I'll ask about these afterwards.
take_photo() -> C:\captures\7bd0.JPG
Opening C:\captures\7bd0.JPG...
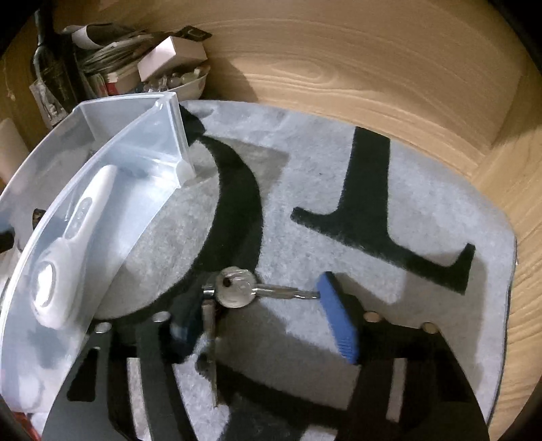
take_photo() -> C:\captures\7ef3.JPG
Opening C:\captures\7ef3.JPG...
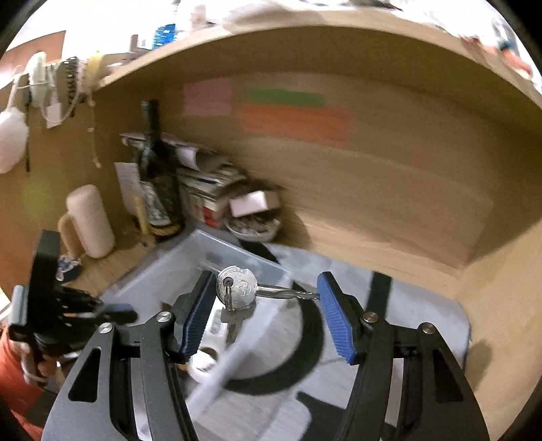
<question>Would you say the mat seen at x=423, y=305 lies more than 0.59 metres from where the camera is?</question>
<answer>no</answer>
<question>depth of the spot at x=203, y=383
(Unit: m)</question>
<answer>0.139</answer>
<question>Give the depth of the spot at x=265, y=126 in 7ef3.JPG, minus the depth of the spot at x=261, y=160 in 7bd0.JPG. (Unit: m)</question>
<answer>0.200</answer>
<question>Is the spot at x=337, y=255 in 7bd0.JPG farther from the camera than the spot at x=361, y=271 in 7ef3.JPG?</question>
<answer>no</answer>
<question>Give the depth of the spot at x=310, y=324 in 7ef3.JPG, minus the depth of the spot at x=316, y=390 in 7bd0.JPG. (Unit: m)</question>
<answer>0.186</answer>
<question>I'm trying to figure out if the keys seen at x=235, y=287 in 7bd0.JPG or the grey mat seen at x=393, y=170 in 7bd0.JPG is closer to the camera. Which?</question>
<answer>keys</answer>
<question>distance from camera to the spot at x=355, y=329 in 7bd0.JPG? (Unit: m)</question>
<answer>0.067</answer>
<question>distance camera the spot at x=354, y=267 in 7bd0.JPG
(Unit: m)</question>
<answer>0.124</answer>
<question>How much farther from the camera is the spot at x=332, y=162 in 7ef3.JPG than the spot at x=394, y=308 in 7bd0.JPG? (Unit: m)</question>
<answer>0.241</answer>
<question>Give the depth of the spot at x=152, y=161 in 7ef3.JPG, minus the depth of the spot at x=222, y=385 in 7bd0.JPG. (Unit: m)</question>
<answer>0.214</answer>
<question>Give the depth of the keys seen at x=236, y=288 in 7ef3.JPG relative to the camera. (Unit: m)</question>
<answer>0.118</answer>
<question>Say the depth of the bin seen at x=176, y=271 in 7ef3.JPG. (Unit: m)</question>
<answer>0.293</answer>
